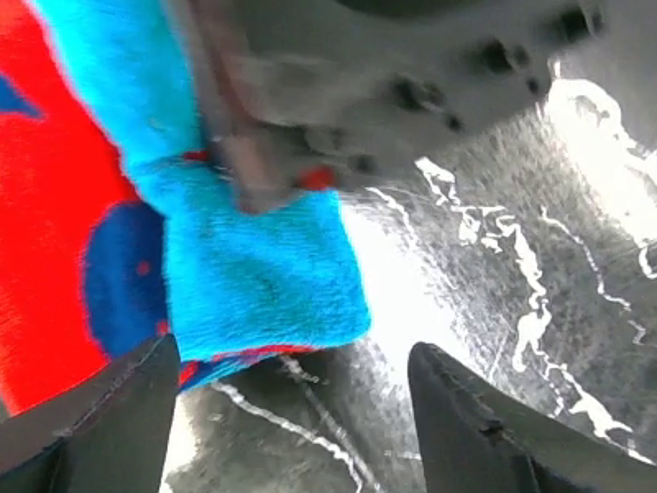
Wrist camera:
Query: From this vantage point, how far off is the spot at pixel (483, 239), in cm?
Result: 22.2 centimeters
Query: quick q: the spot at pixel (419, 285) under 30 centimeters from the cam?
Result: yes
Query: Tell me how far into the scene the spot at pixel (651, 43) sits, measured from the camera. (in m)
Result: 0.224 meters
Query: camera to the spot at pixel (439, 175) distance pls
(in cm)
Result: 21.9 centimeters
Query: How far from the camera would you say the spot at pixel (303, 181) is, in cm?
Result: 10.7 centimeters
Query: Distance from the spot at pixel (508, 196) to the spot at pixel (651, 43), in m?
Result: 0.071 meters
